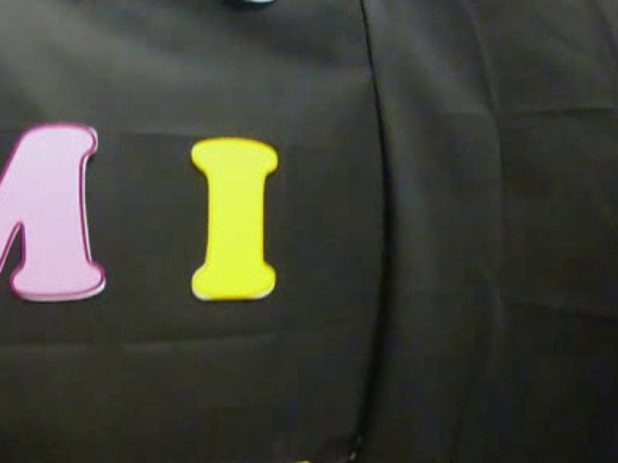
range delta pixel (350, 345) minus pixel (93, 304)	13in
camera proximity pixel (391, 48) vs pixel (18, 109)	pixel (18, 109)
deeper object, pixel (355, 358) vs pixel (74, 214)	pixel (355, 358)
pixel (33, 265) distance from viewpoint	28in
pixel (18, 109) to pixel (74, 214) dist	9in
